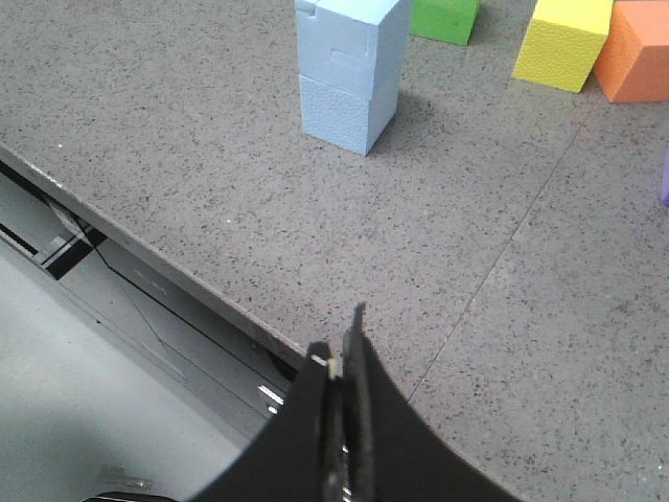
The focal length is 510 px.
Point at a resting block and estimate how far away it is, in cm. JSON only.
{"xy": [568, 30], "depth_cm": 42.1}
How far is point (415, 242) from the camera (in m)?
0.373
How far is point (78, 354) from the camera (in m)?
1.179
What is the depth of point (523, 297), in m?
0.349
